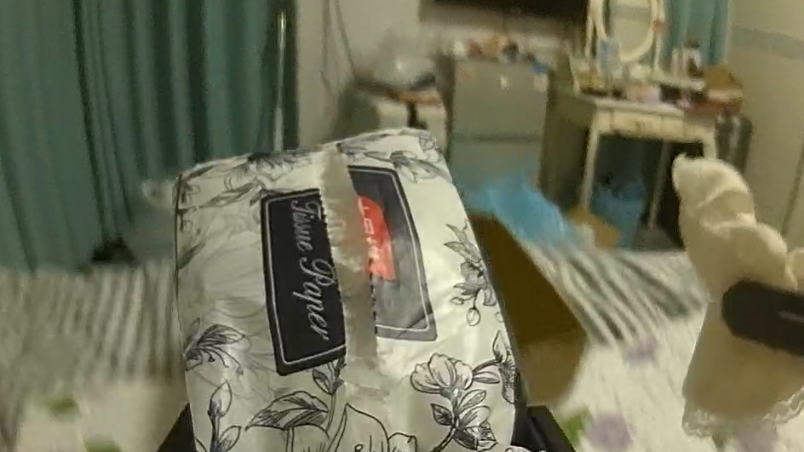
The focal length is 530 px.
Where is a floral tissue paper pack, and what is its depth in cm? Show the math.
Location: (344, 355)
Edges: (186, 391), (509, 338)
Apparent size = √((509 − 186)² + (391 − 338)²) = 327 px
True size ≈ 6.7 cm
Depth = focal length × true size / apparent size = 530 × 6.7 / 327 = 10.9 cm
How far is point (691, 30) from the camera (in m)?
2.00
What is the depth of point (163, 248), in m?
1.49
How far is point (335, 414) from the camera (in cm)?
9.6
